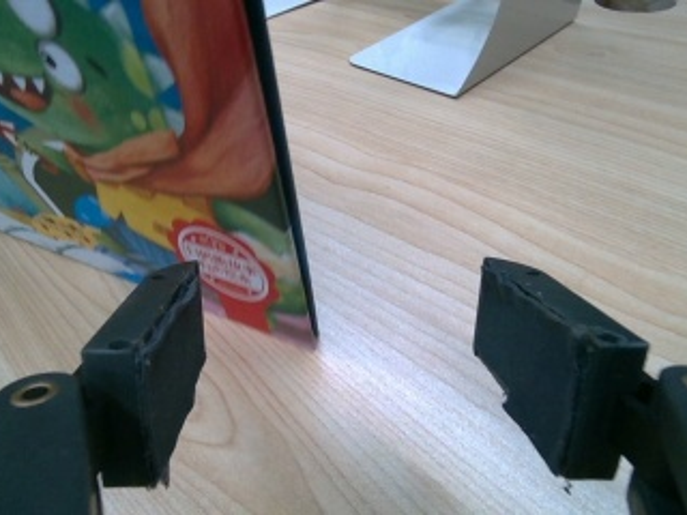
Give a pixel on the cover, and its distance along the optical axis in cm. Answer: (114, 138), 12.2cm
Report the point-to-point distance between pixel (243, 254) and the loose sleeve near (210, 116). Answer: not in frame
